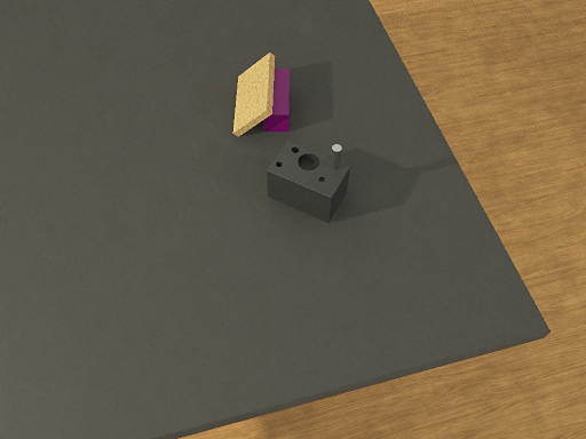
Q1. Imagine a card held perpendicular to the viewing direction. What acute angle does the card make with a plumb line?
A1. 57°.

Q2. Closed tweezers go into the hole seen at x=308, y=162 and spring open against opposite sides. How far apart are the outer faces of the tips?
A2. 34 millimeters.

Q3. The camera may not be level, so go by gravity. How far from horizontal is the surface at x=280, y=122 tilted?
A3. 90°.

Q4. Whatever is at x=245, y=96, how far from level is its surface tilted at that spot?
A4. 44°.

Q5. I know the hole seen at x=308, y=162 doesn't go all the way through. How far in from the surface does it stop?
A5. 15 millimeters.

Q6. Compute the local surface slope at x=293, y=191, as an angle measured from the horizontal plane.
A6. 90°.

